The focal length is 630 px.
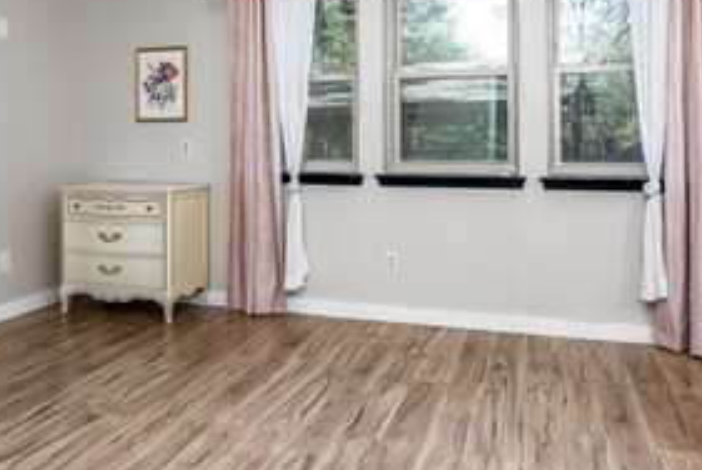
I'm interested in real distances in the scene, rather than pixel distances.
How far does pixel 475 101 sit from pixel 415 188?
649 millimetres

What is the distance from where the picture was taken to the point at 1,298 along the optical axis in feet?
13.0

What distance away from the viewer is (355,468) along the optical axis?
231cm

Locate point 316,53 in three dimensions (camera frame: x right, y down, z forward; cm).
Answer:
(-24, -122, 402)

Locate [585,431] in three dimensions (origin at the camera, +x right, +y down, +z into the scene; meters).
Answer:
(0.90, 0.72, 2.61)

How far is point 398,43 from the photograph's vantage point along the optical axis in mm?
3864

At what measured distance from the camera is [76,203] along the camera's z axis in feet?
12.9

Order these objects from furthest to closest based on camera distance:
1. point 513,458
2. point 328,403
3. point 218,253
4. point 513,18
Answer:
1. point 218,253
2. point 513,18
3. point 328,403
4. point 513,458

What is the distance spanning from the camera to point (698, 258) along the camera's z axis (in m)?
3.32

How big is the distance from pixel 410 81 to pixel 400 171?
573 mm

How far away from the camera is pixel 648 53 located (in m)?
3.28

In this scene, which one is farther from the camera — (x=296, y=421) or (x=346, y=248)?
(x=346, y=248)

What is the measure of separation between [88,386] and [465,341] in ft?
6.45

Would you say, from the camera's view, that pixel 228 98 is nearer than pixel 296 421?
No

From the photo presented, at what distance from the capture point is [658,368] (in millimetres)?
3253

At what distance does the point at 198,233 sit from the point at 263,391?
59.8 inches

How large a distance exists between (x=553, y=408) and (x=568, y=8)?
7.18 feet

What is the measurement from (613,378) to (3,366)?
2.96 metres

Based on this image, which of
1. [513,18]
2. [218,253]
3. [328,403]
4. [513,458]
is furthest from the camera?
[218,253]

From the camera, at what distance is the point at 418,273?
395 centimetres

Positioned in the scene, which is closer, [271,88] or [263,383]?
[263,383]

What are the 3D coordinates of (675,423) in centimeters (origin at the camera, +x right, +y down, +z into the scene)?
(127, 71, 267)

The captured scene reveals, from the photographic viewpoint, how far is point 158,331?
3.79 meters
